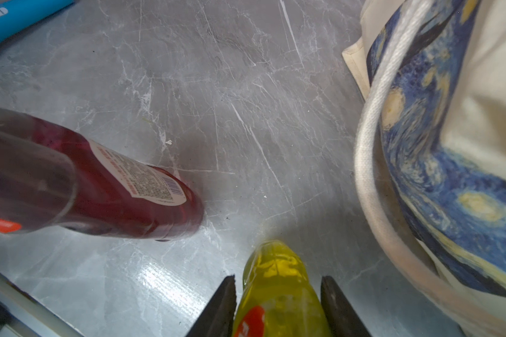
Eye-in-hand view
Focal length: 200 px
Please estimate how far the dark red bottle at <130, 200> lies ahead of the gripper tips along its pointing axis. 1.6 inches
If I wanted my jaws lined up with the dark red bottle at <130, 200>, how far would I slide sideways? Left by 3.6 inches
